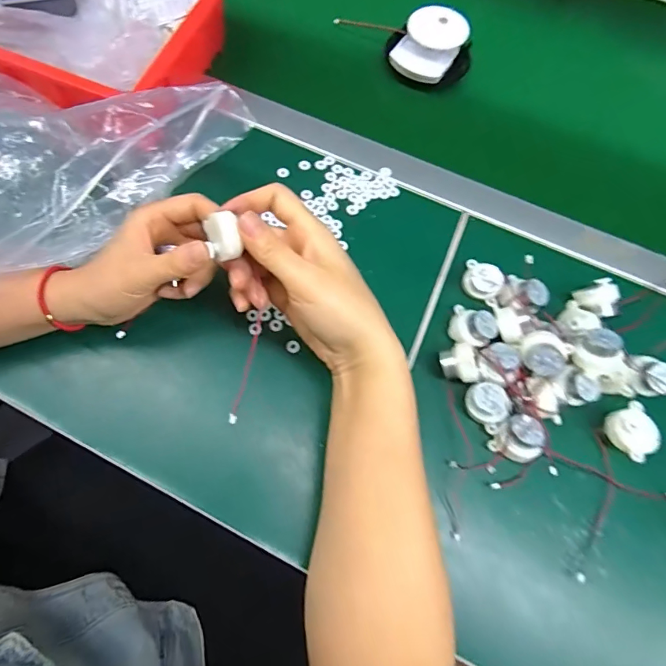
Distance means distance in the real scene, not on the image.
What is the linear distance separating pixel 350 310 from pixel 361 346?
0.024 m

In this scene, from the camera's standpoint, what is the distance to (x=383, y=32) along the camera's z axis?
0.488 m

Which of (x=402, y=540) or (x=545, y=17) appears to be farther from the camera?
(x=545, y=17)

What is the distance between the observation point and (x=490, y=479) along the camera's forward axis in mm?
393

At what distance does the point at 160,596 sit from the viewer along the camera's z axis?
1.524 feet

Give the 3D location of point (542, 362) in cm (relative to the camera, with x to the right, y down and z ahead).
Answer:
(15.9, 1.9, 38.2)

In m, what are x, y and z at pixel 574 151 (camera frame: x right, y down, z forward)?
(0.302, -0.236, 0.597)

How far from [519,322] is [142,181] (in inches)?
12.68

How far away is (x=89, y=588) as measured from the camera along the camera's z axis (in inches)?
15.30

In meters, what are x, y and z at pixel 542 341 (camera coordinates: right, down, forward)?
(0.161, 0.003, 0.385)

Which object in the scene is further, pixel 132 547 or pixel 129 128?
pixel 132 547

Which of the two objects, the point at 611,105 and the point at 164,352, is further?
the point at 611,105

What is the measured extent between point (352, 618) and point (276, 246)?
22.7cm

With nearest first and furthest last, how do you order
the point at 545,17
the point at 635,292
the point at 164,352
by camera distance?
the point at 164,352
the point at 635,292
the point at 545,17

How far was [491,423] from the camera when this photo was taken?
393 millimetres

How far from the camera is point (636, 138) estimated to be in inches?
23.55

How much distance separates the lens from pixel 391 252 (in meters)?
0.435

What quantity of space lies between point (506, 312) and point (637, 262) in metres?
0.151

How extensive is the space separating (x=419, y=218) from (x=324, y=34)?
266 mm

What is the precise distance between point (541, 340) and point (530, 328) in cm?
1.8

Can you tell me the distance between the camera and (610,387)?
1.352 feet

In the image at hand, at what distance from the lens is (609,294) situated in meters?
0.422

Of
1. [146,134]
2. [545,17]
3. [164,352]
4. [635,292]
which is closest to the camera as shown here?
[146,134]
